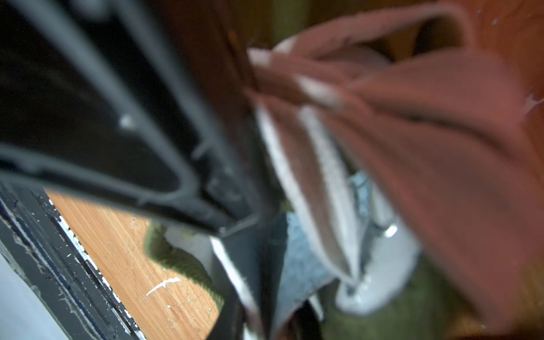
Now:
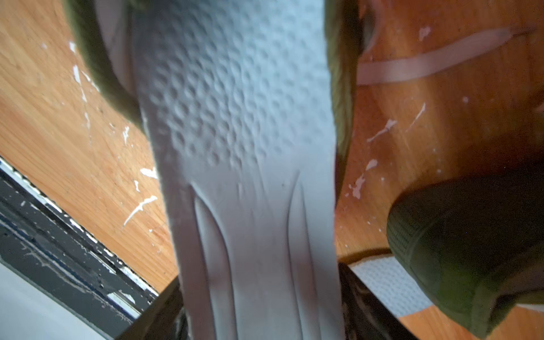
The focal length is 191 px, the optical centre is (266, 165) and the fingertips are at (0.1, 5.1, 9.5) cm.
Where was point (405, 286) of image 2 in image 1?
out of view
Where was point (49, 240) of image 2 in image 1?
[81, 289]
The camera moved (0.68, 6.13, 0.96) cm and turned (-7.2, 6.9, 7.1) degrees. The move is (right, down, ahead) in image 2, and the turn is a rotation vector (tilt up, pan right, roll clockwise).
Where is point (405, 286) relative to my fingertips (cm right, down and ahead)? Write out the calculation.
Same point in image 1: out of view, so can't triangulate
Depth by eye ≈ 17.7 cm
Right of the camera ≈ 13.0 cm
Down from the camera ≈ 10.5 cm
Offset = (right, down, depth) − fingertips = (13.0, 10.5, 17.7) − (0.1, 5.1, 9.5) = (12.9, 5.4, 8.2) cm
If I closed now, would that point be between the fingertips? no
